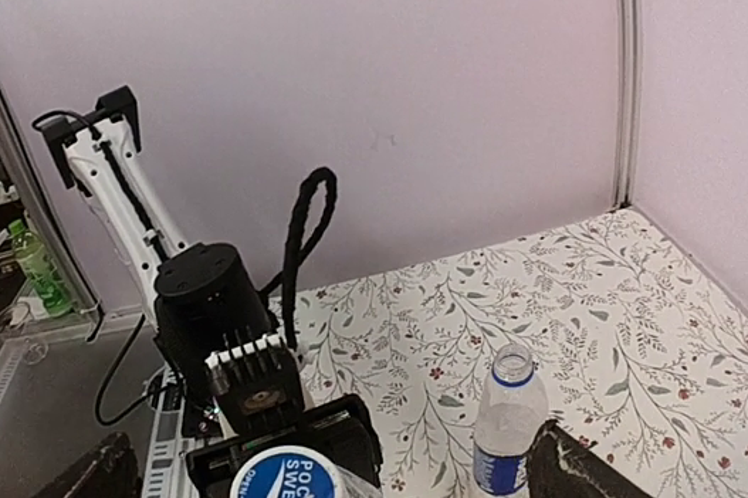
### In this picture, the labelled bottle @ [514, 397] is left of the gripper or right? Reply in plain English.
In this image, the labelled bottle @ [514, 397] sits on the gripper's right.

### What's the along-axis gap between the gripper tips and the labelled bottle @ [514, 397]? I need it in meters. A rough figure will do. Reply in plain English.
Ignoring sideways offset, the labelled bottle @ [514, 397] is ahead of the fingertips along the approach axis by 0.16 meters.

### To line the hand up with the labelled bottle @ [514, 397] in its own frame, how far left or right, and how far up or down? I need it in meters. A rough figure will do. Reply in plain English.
In the end effector's frame, pointing the fingers straight at the labelled bottle @ [514, 397] calls for a shift of 0.13 meters right and 0.16 meters down.

